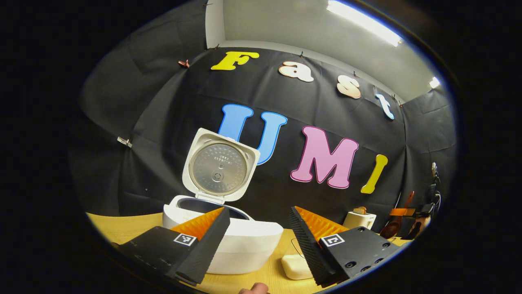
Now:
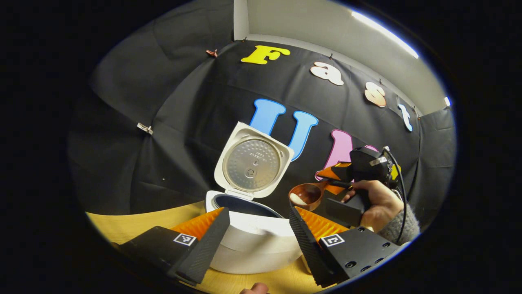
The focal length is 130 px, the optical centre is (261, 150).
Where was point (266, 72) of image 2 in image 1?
[235, 77]
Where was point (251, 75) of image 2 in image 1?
[220, 82]
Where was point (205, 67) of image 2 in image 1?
[178, 79]
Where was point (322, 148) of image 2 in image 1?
[295, 146]
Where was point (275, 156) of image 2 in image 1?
[240, 158]
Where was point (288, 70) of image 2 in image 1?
[257, 73]
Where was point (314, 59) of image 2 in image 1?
[283, 59]
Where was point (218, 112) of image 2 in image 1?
[190, 121]
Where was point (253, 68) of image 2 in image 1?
[222, 75]
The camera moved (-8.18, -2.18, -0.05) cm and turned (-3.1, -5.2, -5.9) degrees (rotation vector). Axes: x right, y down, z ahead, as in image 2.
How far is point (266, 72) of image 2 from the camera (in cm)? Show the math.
In image 1: (235, 77)
Lens distortion: too large to triangulate
Depth ≈ 66.0 cm
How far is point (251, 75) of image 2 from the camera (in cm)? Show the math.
In image 1: (220, 82)
Lens distortion: too large to triangulate
Depth ≈ 66.3 cm
